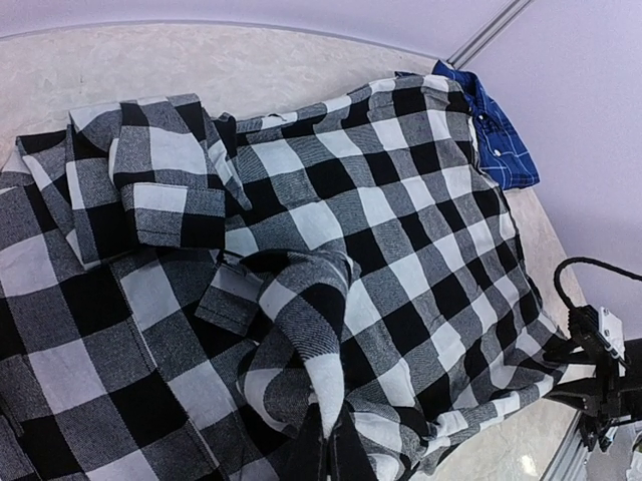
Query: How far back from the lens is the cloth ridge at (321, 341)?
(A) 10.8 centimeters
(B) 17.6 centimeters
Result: A
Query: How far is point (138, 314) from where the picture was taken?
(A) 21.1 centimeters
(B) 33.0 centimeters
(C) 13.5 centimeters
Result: A
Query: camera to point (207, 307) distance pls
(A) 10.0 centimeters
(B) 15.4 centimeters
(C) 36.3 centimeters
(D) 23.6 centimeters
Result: D
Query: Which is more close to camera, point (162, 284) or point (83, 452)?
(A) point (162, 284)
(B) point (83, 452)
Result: B
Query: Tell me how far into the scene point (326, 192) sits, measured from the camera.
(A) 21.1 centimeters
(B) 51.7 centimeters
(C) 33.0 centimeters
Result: C
